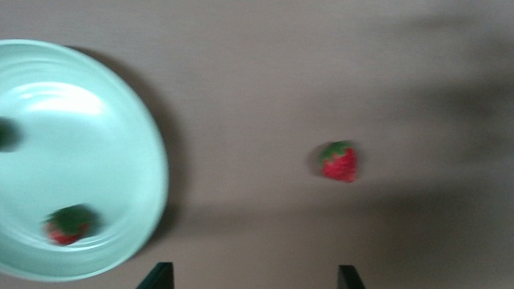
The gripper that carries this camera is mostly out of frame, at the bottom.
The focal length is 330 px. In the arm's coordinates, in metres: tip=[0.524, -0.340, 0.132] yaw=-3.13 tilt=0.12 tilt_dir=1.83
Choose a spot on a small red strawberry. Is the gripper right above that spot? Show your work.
Small red strawberry: pixel (339, 158)
Spot straight below the gripper: (260, 200)
Offset right in the picture: about 0.066 m
Offset up in the picture: about 0.041 m
Picture right, in the arm's axes = (cos(yaw), sin(yaw)) = (cos(-3.13), sin(-3.13)) = (-1.000, -0.012)
Picture up, in the arm's axes = (-sin(yaw), cos(yaw)) = (0.012, -1.000)
Move = offset right * picture right + offset up * picture up = 0.066 * (-1.000, -0.012) + 0.041 * (0.012, -1.000) = (-0.066, -0.042) m
Goal = tip + move = (0.524, -0.340) + (-0.066, -0.042) = (0.458, -0.382) m
Length of the move = sqrt((-0.066)^2 + (-0.042)^2) = 0.078 m
Lined up (within 0.02 m)? 0.078 >= 0.02, so no
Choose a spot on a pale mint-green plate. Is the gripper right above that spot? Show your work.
Pale mint-green plate: pixel (88, 148)
Spot straight below the gripper: (260, 200)
Offset right in the picture: about -0.146 m
Offset up in the picture: about 0.053 m
Picture right, in the arm's axes = (cos(yaw), sin(yaw)) = (cos(-3.13), sin(-3.13)) = (-1.000, -0.012)
Picture up, in the arm's axes = (-sin(yaw), cos(yaw)) = (0.012, -1.000)
Move = offset right * picture right + offset up * picture up = -0.146 * (-1.000, -0.012) + 0.053 * (0.012, -1.000) = (0.147, -0.051) m
Goal = tip + move = (0.524, -0.340) + (0.147, -0.051) = (0.671, -0.391) m
Length of the move = sqrt(0.147^2 + (-0.051)^2) = 0.156 m
Lined up (within 0.02 m)? 0.156 >= 0.02, so no
